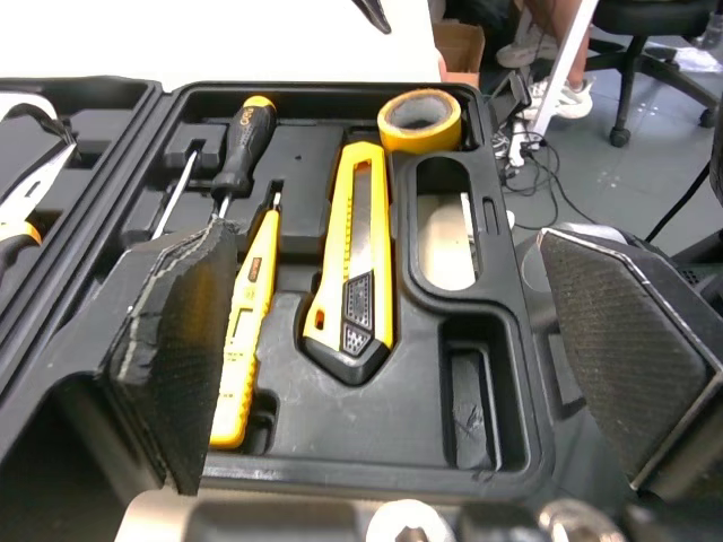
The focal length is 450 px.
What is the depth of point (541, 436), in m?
0.14
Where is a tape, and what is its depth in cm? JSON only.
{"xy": [423, 136], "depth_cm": 23.2}
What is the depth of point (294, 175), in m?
0.23
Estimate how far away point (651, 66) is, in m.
1.39
